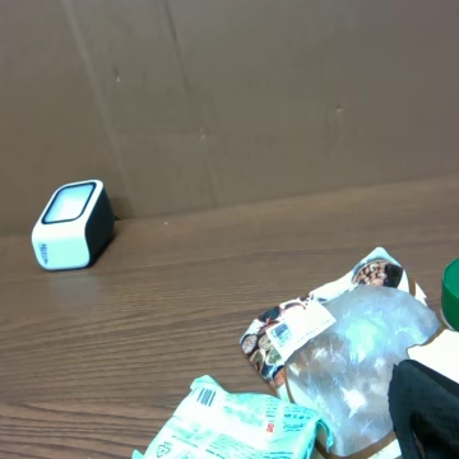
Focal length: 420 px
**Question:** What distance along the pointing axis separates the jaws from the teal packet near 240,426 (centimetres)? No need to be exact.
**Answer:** 12 cm

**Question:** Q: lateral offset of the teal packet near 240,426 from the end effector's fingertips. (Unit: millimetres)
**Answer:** Right by 30 mm

